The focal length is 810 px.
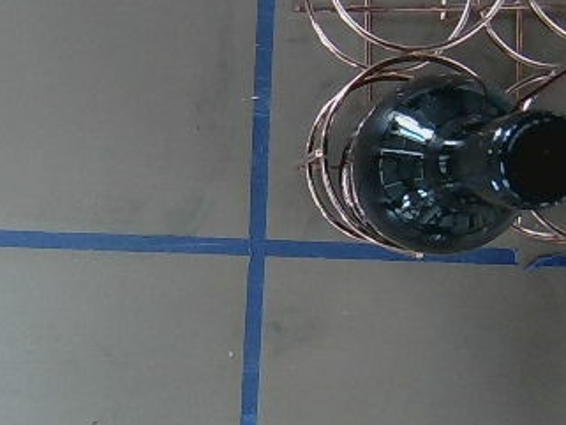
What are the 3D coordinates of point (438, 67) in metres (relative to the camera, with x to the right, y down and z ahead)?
(0.089, -0.083, 0.487)

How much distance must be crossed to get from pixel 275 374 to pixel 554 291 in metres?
0.173

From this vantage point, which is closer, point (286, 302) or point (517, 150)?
point (517, 150)

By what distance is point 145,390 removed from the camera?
478 millimetres

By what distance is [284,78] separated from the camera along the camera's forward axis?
48.0cm

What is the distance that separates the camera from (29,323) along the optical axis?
0.472m

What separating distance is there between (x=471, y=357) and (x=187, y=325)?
6.74 inches

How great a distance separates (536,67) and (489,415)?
20.4 centimetres

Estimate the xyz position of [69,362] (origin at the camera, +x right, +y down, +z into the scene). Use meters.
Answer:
(-0.127, 0.089, 0.474)

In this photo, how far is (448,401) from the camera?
1.608ft

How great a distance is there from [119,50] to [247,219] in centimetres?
12.2

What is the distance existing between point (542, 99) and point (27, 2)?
11.86 inches

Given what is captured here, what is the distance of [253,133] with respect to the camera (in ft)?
1.571

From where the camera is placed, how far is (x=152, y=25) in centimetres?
47.3

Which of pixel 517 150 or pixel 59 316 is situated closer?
pixel 517 150

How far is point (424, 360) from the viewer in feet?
1.603

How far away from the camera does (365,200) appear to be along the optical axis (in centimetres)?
33.0

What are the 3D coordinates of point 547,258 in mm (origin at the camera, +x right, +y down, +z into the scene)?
(157, 28, 492)

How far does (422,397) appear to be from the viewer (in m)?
0.489

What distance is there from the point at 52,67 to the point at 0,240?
0.342 feet
